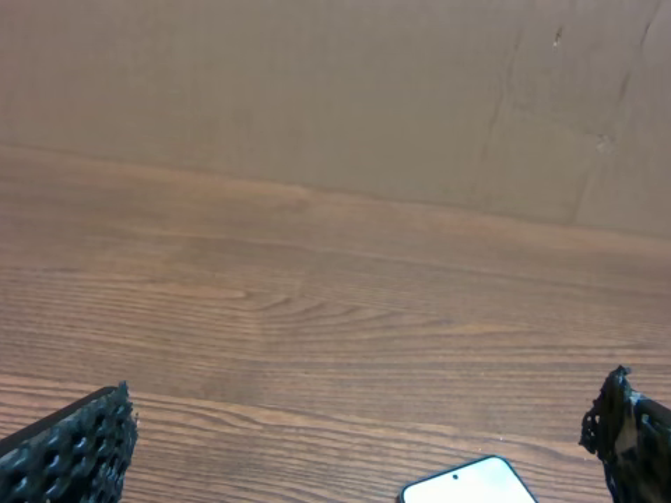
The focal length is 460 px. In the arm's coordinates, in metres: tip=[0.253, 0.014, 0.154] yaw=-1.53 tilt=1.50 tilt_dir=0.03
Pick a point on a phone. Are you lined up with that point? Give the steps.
Phone: pixel (484, 481)
Where the gripper would land, going straight down: below the picture
Gap right in the picture ~ 0.103 m
Gap up in the picture ~ 0.095 m
Picture right, in the arm's axes = (cos(yaw), sin(yaw)) = (cos(-1.53), sin(-1.53)) = (0.041, -0.999)
Picture up, in the arm's axes = (-sin(yaw), cos(yaw)) = (0.999, 0.041)
Move = gap right * picture right + gap up * picture up = 0.103 * (0.041, -0.999) + 0.095 * (0.999, 0.041) = (0.099, -0.099) m
Goal = tip + move = (0.253, 0.014) + (0.099, -0.099) = (0.352, -0.085) m
Distance to move = sqrt(0.099**2 + (-0.099)**2) = 0.140 m
Lined up (within 0.02 m)? 0.140 >= 0.02, so no
